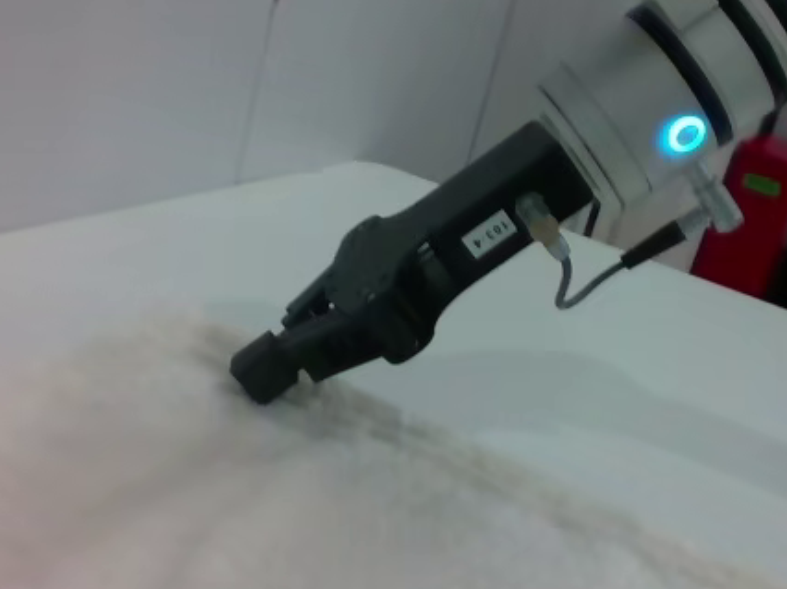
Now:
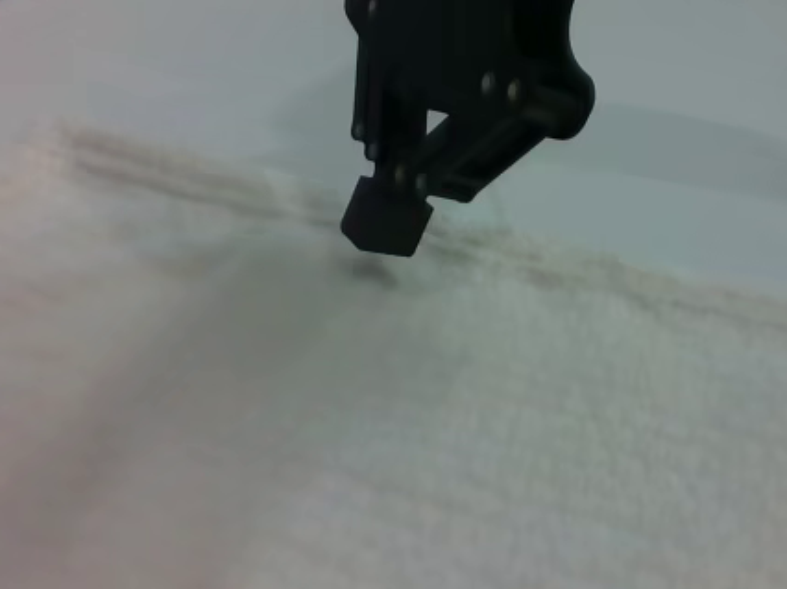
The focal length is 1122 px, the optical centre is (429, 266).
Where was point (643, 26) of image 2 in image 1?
[688, 337]
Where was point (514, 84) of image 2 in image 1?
moved
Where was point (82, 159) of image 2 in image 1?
[191, 344]
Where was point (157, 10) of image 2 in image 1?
[271, 239]
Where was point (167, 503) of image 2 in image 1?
out of view
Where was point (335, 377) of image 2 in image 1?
[375, 563]
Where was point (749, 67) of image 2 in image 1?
[777, 390]
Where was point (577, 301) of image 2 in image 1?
[594, 549]
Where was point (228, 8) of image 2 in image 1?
[330, 249]
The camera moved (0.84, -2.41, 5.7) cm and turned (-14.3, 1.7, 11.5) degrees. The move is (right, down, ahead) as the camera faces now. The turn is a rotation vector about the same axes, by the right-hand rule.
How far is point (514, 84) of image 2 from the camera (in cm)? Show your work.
Same point in image 1: it moved, so can't triangulate
Depth by eye ~ 27.7 cm
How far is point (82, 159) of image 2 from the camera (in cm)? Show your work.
Same point in image 1: (191, 344)
Lens distortion: small
With the camera's turn undone = (191, 344) rotated by (14.3, -1.7, -11.5) degrees = (146, 114)
Parallax in x = 146 - 82 = 64 px
Pixels from centre = 146 - 429 = -283 px
Depth = (focal length * move right - pixels from centre * move ahead) / parallax = (1122 * 0.84 - (-283) * 5.7) / 64 = (942.48 - (-1613.1)) / 64 = 2555.58 / 64 = 39.9 cm
